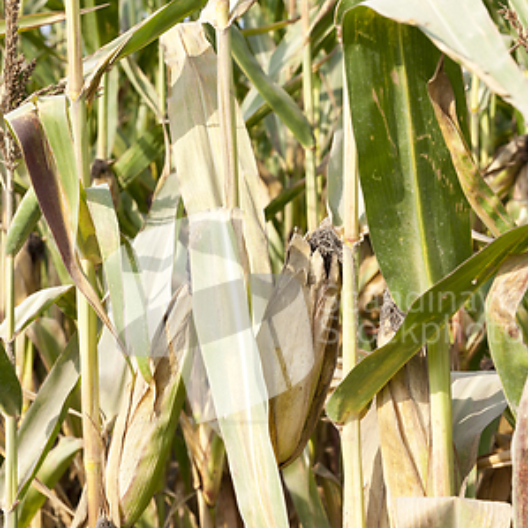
**The plant stem at (87,267) is how far from the green corn leaf at (403,156)? Measure in inches. Leave out the unit.**
14.4

**The corn husk at (301,339) is how far from the brown withered leaf at (53,200)? Measure in inches. Leave out the unit.**
11.1

**Is the breadth of the corn husk at (301,339) smaller than 6.2 inches?**
yep

**How long is the corn husk at (301,339)? Measure in inches. Leave out the unit.**
9.4

